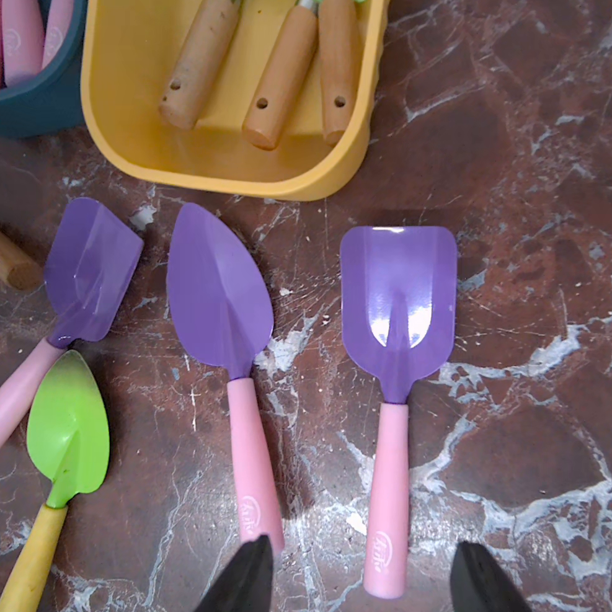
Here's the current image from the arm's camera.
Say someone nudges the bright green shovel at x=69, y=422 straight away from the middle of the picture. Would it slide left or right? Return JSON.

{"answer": "left"}

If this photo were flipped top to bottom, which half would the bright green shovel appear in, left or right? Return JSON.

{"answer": "left"}

